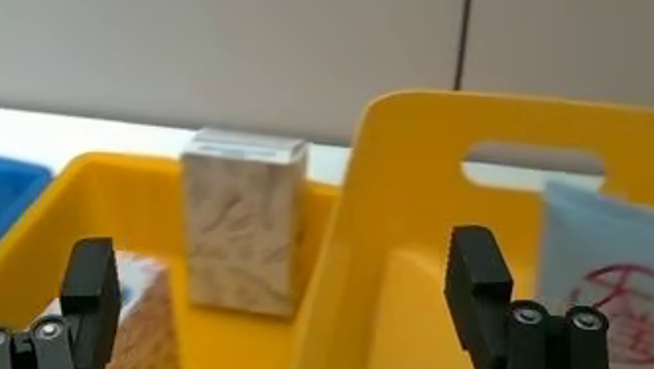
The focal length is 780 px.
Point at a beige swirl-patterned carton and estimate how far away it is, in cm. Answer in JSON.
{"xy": [243, 180], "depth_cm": 41.8}
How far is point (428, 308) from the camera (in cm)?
46.7
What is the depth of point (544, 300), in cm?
27.4
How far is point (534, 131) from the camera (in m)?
0.45
